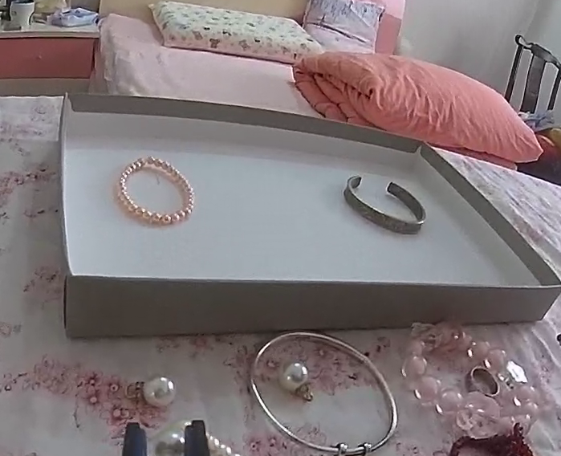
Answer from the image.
### Measure the straight-line distance from pixel (338, 105) to pixel (152, 91).
Options: 32cm | 55cm | 95cm | 164cm
55cm

### How far back from the lens is pixel (22, 274)?
Options: 40cm | 21cm | 75cm
21cm

### Next: pixel (221, 331) or pixel (338, 105), which is closer to the camera?
Options: pixel (221, 331) | pixel (338, 105)
pixel (221, 331)

### Depth to pixel (352, 28), please.
Options: 222cm | 113cm
222cm

### What's the depth to pixel (234, 38)?
Options: 286cm | 109cm | 177cm | 68cm
177cm

### Please compare pixel (152, 91) and pixel (471, 221) and say which is nearer to the camera.
Options: pixel (152, 91) | pixel (471, 221)
pixel (471, 221)

